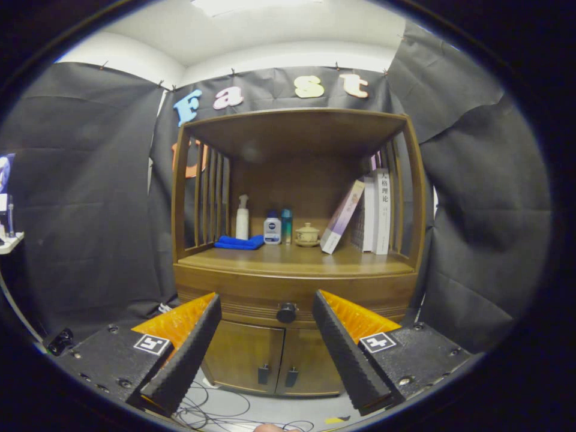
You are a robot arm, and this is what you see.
Which is further off, the white pump bottle at (x=242, y=219) or the brown wooden cabinet at (x=292, y=282)? Answer: The white pump bottle
Which is further off, the dark round knob at (x=287, y=312) or the folded blue cloth at (x=238, y=242)? Answer: The folded blue cloth
Which is further off, the point at (x=169, y=304) or the small lidded pot at (x=307, y=234)? Answer: The point at (x=169, y=304)
Which is further off, the point at (x=264, y=239) or the point at (x=144, y=200)? Answer: The point at (x=144, y=200)
Which is further off, the point at (x=113, y=274) or the countertop at (x=292, y=259)? Answer: The point at (x=113, y=274)
Which is further off, the point at (x=113, y=197) or the point at (x=350, y=206)? Answer: The point at (x=113, y=197)
Could you tell me how far apart the brown wooden cabinet at (x=292, y=282) and the point at (x=264, y=239) really are? No need to be exact. Answer: 34 cm
